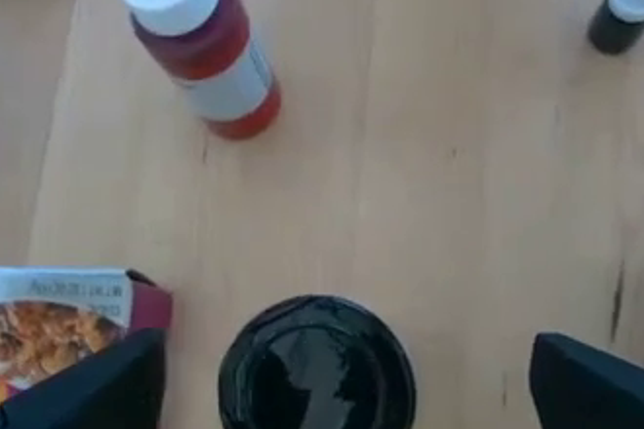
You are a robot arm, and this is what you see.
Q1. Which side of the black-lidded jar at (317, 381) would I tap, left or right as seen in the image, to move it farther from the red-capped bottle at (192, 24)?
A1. left

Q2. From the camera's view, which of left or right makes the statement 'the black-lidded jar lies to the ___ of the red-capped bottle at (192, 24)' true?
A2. right

